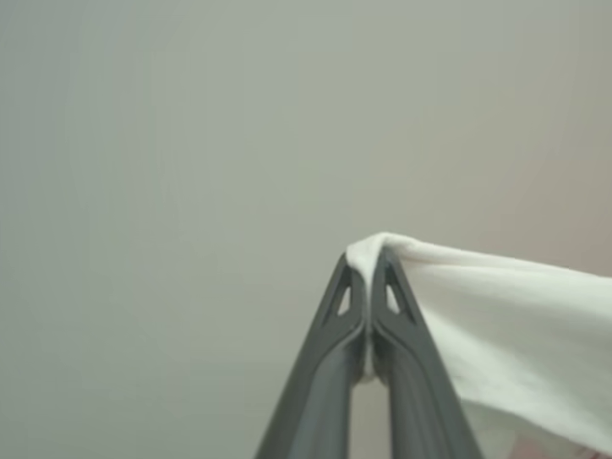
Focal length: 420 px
Input: Give me the range from the camera to pixel (x=569, y=61). Round it.
Output: Roughly 9 in.
Input: In this picture, how far from the camera is pixel (x=410, y=114)? Round it.
Output: Depth: 10 in.
Input: From the camera, how far is pixel (x=166, y=44)? Round it.
Output: Maybe 10 in.
Input: How far is pixel (x=83, y=196) from where the picture was taken? Round it.
Output: I'd say 11 in.
Input: Kindly provide the distance between pixel (x=151, y=378) and pixel (x=410, y=114). Round it.
Output: Roughly 10 in.
Input: Pixel (x=154, y=396) — depth? Round it.
Output: It's roughly 12 in from the lens.
Input: From where this photo was taken, how far away is pixel (x=278, y=144)? Round it.
Output: Looks like 10 in.
